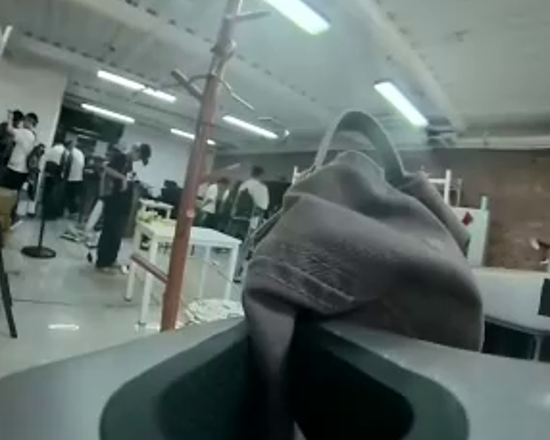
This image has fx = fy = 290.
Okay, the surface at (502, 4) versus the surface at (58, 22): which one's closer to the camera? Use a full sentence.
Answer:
Between the surface at (502, 4) and the surface at (58, 22), the lens is nearest to the surface at (502, 4).
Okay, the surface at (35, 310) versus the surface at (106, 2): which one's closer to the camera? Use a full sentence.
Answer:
Between the surface at (35, 310) and the surface at (106, 2), the lens is nearest to the surface at (35, 310).
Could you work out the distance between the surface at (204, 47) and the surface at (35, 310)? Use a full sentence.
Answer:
The vector from the surface at (204, 47) to the surface at (35, 310) has a length of 10.7 feet.
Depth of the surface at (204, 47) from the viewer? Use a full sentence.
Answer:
Relative to the camera, the surface at (204, 47) sits at a depth of 10.2 feet.
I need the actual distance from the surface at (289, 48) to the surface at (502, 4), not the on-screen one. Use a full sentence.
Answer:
The surface at (289, 48) and the surface at (502, 4) sit about 7.4 feet from each other.
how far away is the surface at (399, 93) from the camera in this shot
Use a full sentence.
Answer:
The camera is separated from the surface at (399, 93) by 9.0 feet.
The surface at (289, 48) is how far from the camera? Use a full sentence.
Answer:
From where the picture was taken, the surface at (289, 48) is about 9.9 feet away.
